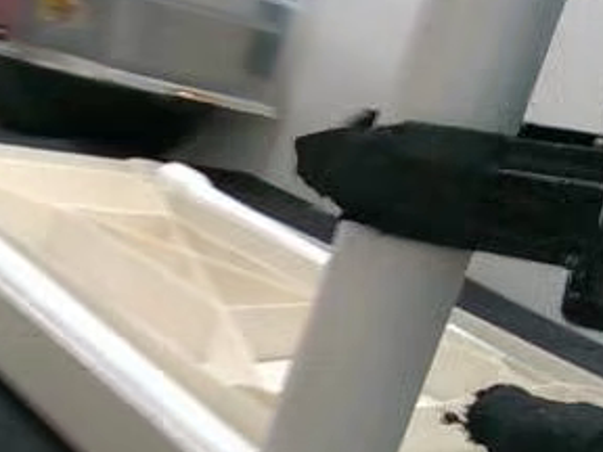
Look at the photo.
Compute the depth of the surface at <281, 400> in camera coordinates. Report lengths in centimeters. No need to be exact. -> 24cm
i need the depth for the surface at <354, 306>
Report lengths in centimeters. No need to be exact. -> 22cm
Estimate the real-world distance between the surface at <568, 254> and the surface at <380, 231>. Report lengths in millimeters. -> 41mm
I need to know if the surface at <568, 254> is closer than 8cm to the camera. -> No
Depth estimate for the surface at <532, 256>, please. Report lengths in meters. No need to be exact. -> 0.19m
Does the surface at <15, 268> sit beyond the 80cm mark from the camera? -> No
